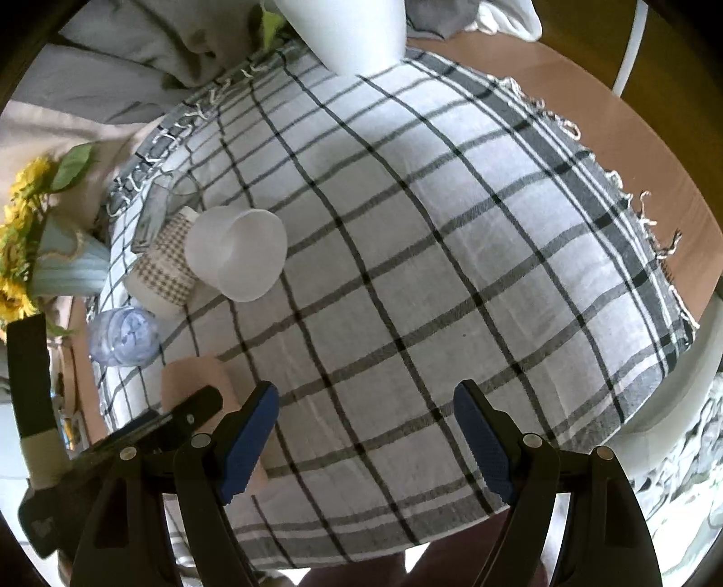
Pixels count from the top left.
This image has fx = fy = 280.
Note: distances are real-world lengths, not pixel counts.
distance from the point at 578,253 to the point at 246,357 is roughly 27 cm
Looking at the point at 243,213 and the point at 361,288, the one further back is the point at 361,288.
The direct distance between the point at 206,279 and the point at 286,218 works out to 9 cm.
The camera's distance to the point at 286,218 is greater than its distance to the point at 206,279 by 5 cm.
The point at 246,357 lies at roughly 21 cm from the camera.
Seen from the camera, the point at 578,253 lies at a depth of 16 cm.
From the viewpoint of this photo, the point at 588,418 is 14 cm away.
